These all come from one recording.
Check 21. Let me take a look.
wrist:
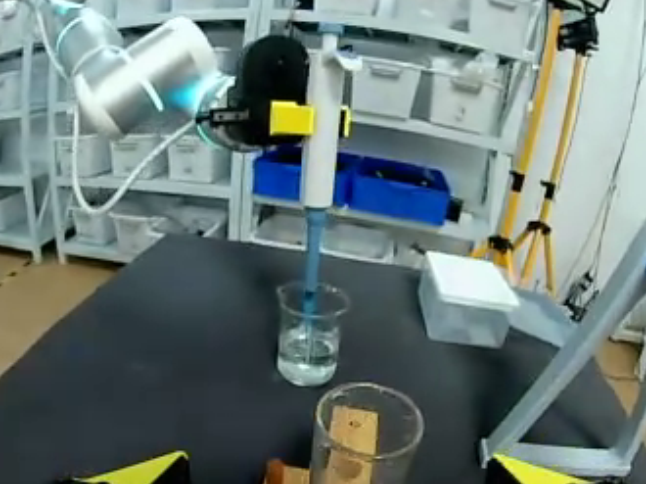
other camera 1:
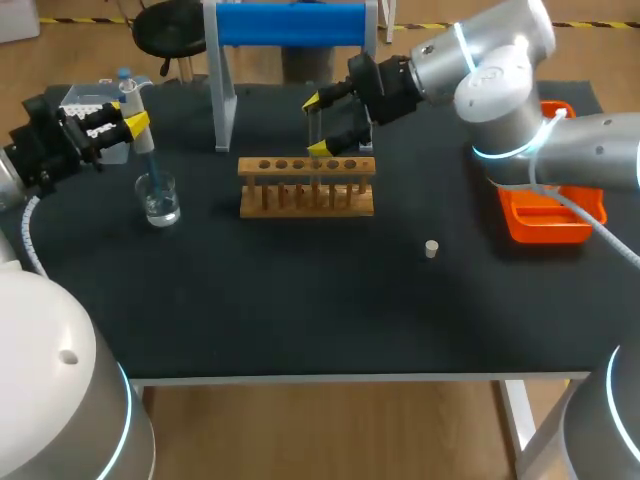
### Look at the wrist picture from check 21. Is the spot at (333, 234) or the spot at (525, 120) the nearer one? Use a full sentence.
The nearer to the camera, of the spot at (333, 234) and the spot at (525, 120), is the spot at (525, 120).

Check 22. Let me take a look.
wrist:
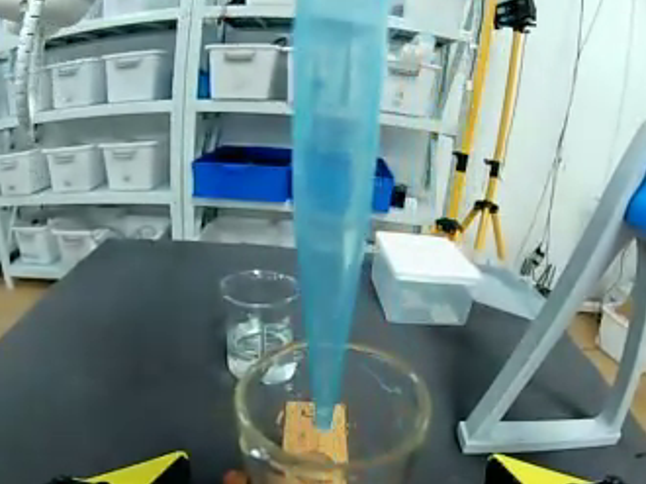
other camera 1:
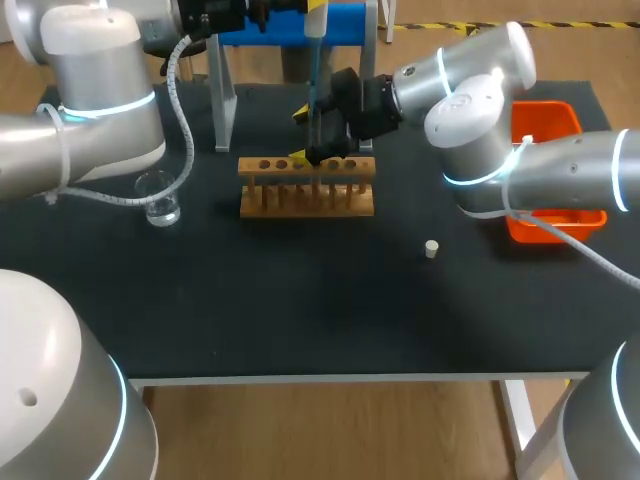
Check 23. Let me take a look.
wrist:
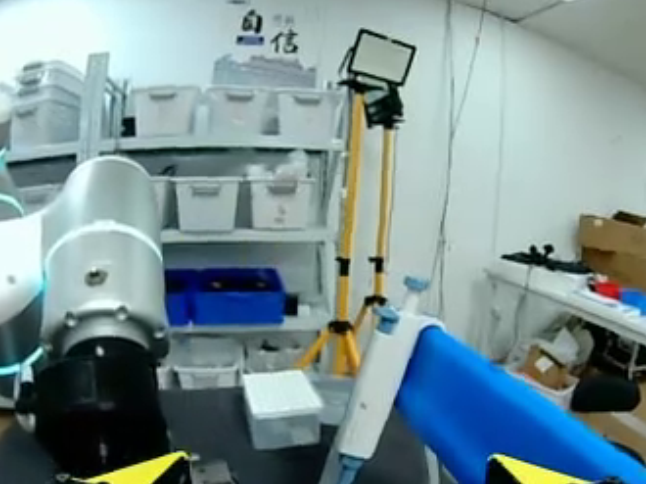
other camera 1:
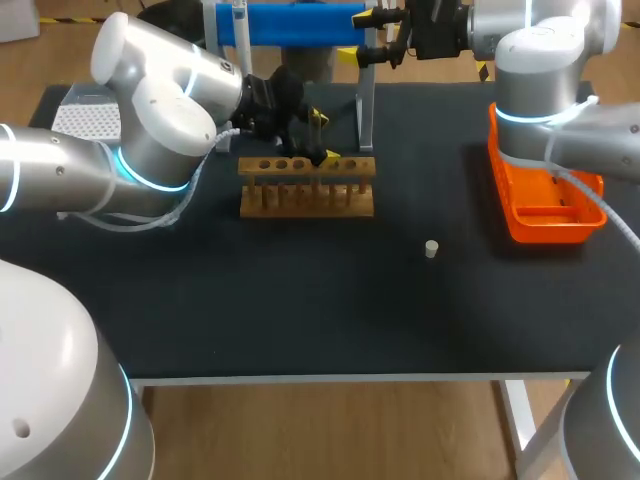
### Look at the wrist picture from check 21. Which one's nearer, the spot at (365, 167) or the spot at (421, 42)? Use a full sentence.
Comparing the spot at (365, 167) with the spot at (421, 42), the nearer to the camera is the spot at (421, 42).

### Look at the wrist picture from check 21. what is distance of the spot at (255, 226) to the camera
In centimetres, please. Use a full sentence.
The spot at (255, 226) lies at roughly 199 centimeters from the camera.

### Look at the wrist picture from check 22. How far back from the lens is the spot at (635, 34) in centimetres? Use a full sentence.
In camera coordinates, the spot at (635, 34) has a depth of 189 centimeters.

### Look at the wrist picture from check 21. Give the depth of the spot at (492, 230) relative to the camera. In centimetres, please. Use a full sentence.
The range from the camera to the spot at (492, 230) is 181 centimeters.

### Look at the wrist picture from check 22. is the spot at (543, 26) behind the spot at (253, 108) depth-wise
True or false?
true

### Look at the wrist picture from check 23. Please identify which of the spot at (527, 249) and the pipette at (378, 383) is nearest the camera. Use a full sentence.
Between the spot at (527, 249) and the pipette at (378, 383), the one that comes first in depth is the pipette at (378, 383).

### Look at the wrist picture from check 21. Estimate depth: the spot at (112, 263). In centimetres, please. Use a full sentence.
Along the camera's viewing axis, the spot at (112, 263) is 220 centimeters out.

